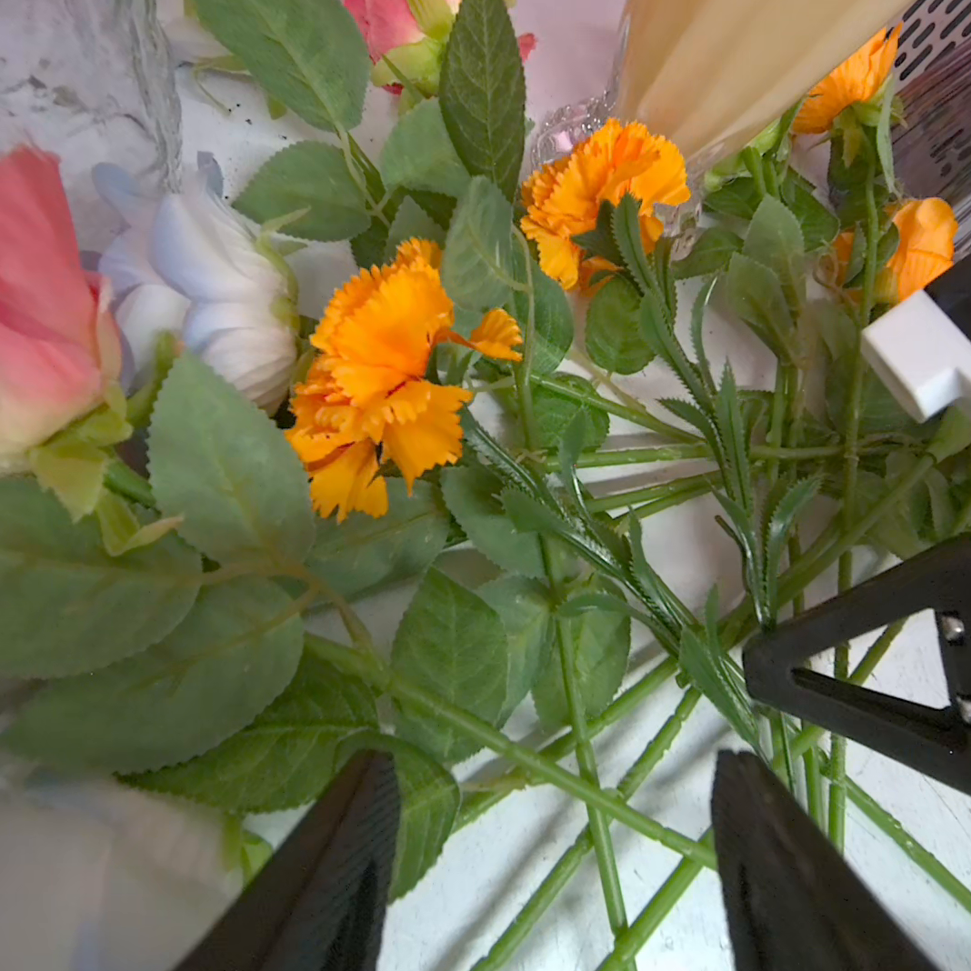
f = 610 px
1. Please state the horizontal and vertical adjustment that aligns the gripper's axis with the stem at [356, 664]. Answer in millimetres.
You'd move 48 millimetres left and 28 millimetres down.
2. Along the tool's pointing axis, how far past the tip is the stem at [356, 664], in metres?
Estimated 0.051 metres.
